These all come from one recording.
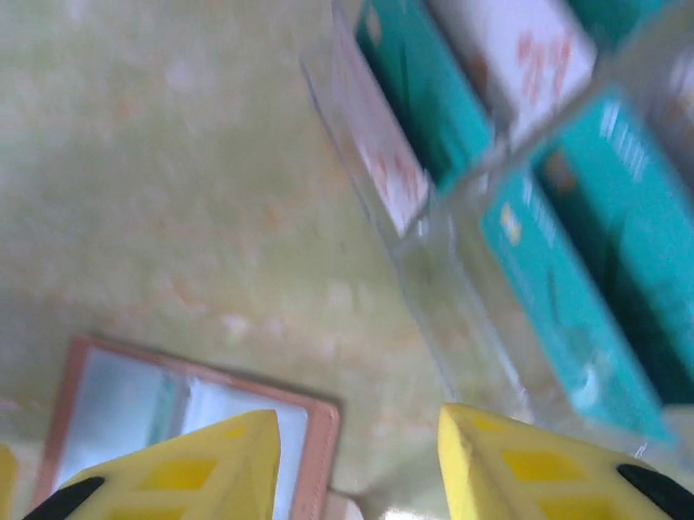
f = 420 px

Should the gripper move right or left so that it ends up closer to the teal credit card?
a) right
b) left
a) right
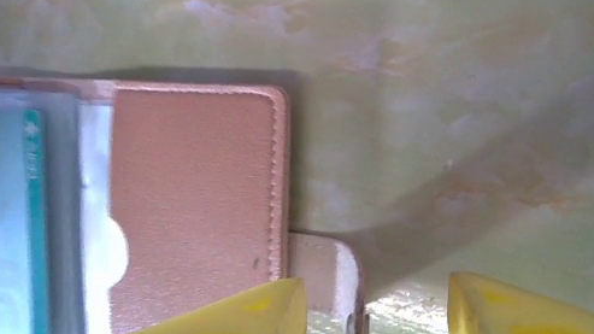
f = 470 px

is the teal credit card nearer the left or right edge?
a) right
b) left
b) left
